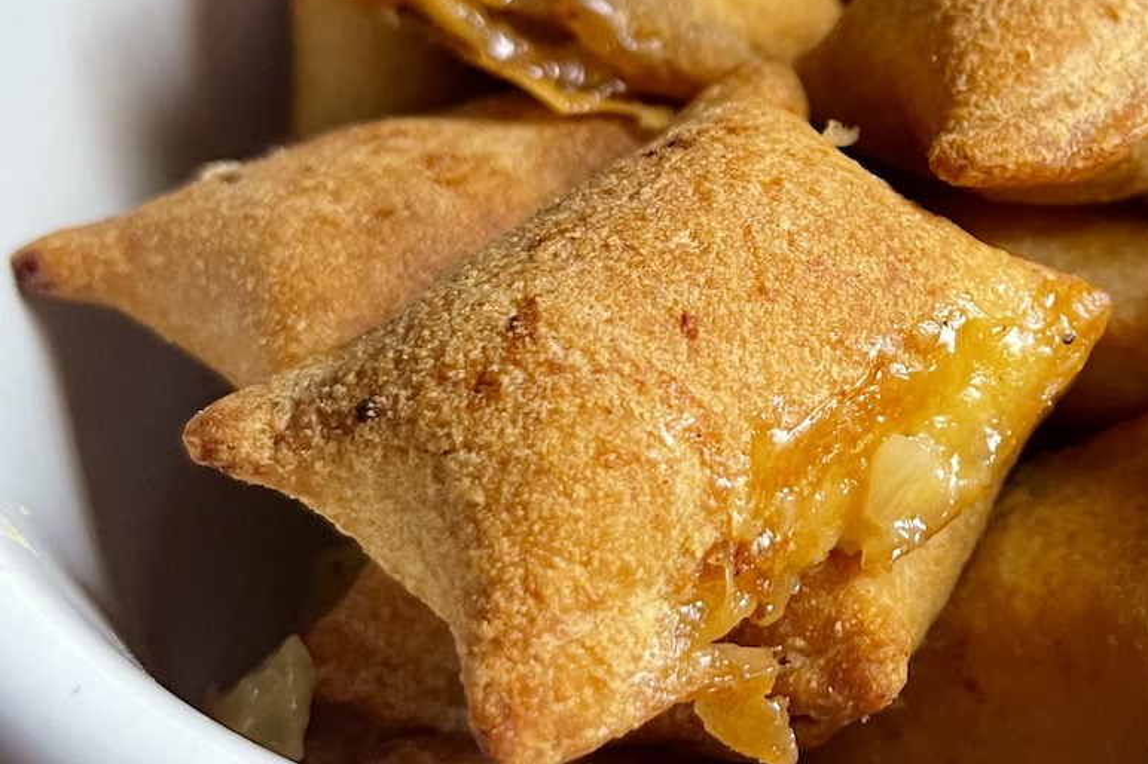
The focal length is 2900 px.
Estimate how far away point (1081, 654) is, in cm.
14.1
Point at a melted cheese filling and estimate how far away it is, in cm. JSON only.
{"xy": [864, 494], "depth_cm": 13.5}
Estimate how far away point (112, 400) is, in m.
0.158
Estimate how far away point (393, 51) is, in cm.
16.6
